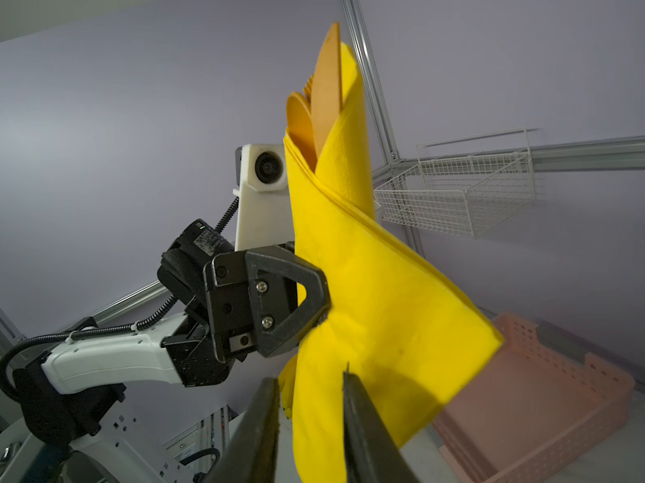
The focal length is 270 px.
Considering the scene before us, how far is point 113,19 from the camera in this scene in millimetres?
535

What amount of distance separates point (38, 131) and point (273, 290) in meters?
0.702

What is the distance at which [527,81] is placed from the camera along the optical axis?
454 mm

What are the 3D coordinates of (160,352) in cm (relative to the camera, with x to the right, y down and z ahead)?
(-17.8, 11.4, 28.9)

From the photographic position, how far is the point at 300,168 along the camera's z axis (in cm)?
12.7

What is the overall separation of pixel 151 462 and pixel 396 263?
0.520 metres

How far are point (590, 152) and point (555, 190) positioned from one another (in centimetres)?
9.5

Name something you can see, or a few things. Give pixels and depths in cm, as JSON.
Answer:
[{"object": "orange-gold utensils", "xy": [317, 113], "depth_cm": 11.1}]

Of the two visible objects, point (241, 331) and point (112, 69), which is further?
point (112, 69)

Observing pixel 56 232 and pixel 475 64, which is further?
pixel 56 232

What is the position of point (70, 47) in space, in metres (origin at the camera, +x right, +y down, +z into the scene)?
(-0.519, -0.375, 0.516)

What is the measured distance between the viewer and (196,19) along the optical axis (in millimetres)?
590

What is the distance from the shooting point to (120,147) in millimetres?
580

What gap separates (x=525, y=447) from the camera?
0.476m

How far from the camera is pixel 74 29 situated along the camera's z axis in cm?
51.4

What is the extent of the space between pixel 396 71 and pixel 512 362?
67.9 cm

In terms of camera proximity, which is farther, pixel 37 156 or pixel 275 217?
pixel 37 156

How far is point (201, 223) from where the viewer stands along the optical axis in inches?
10.24
